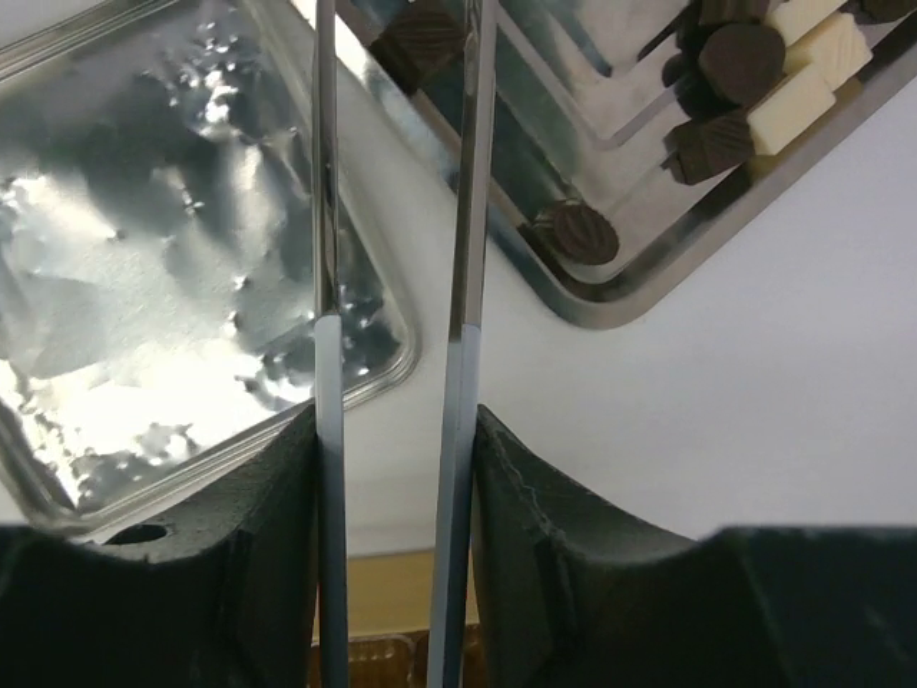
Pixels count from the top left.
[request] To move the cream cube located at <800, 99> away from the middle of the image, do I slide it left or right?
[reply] Right
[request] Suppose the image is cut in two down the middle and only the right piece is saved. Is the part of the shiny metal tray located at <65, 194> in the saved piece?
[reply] No
